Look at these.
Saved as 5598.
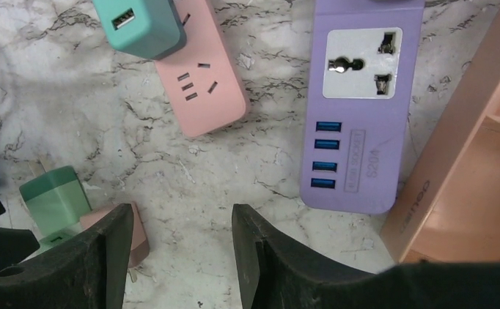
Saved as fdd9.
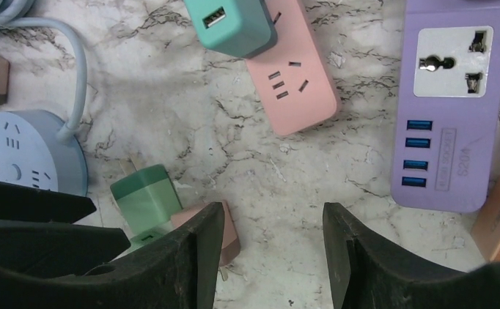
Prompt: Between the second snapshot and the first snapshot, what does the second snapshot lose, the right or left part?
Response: Right.

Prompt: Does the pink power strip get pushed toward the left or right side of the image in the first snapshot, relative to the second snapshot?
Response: Left.

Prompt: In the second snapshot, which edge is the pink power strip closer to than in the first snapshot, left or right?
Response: Right.

